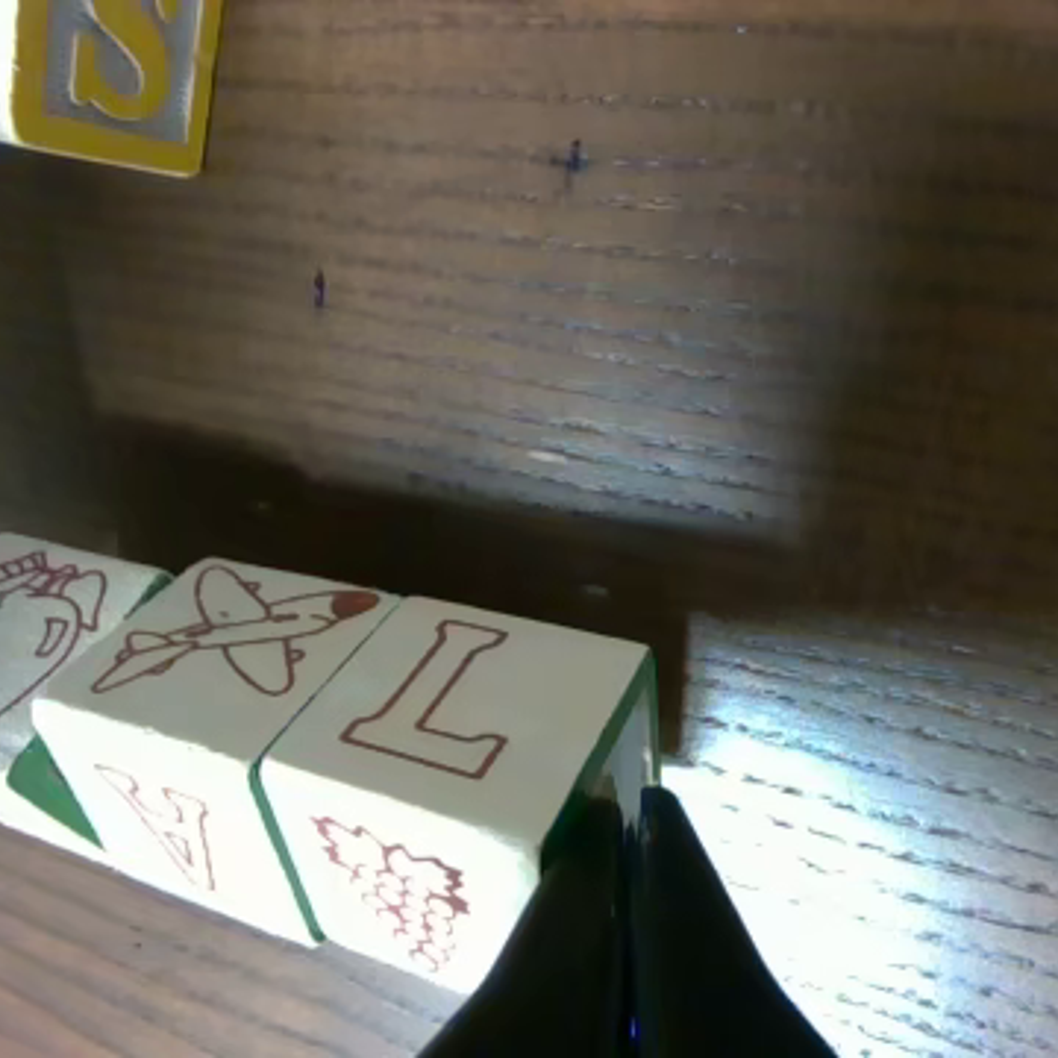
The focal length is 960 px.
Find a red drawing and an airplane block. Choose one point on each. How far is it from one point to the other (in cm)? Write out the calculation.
Red drawing: at (33, 601), depth ≈ 12.3 cm
Airplane block: at (163, 715), depth ≈ 9.6 cm
Offset across the image ≈ 3.1 cm
Depth offset = 12.3 - 9.6 = 2.7 cm
Distance = √(offset across the image² + depth offset²) = √(3.1² + 2.7²) = 4.1 cm
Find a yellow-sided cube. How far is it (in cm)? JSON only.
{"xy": [72, 77], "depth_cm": 10.4}
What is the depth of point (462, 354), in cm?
12.1
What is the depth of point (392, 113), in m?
0.118
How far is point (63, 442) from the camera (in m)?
0.144
